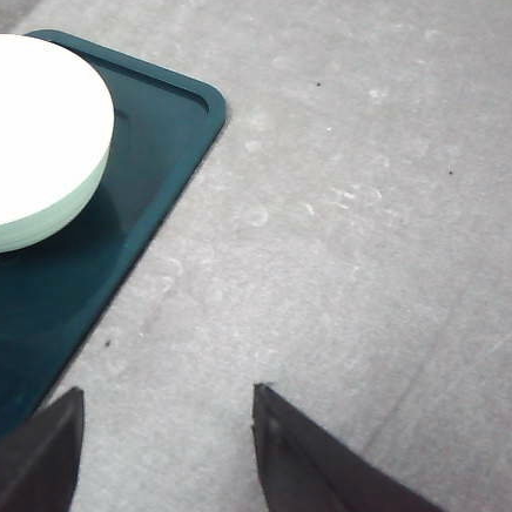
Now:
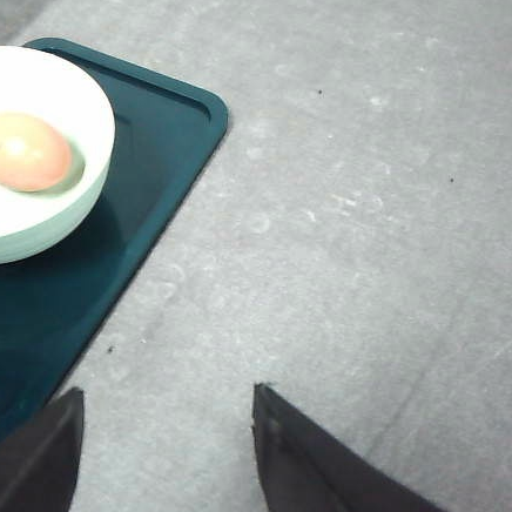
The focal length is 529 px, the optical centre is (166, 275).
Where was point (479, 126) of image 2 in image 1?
[478, 118]
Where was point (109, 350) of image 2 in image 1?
[107, 344]
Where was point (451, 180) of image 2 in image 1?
[450, 172]
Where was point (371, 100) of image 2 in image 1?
[370, 92]
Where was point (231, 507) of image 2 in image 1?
[230, 501]
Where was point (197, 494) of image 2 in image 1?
[195, 488]
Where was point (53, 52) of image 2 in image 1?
[52, 42]
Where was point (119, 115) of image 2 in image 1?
[117, 106]
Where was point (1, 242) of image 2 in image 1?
out of view
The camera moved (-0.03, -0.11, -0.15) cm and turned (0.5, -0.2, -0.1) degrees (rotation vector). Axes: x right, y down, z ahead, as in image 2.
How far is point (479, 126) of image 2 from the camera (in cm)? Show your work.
In image 1: (478, 118)
Lens distortion: small
Without the rotation = (478, 118) rotated by (-0.5, 0.2, 0.1) degrees = (480, 123)
Disparity in y = 123 − 126 = -3 px, too small to triangulate
Depth ≈ 36.0 cm
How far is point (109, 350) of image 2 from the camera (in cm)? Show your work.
In image 1: (107, 344)
Lens distortion: small
Without the rotation = (107, 344) rotated by (-0.5, 0.2, 0.1) degrees = (109, 349)
Disparity in y = 349 − 350 = -1 px, too small to triangulate
Depth ≈ 27.2 cm
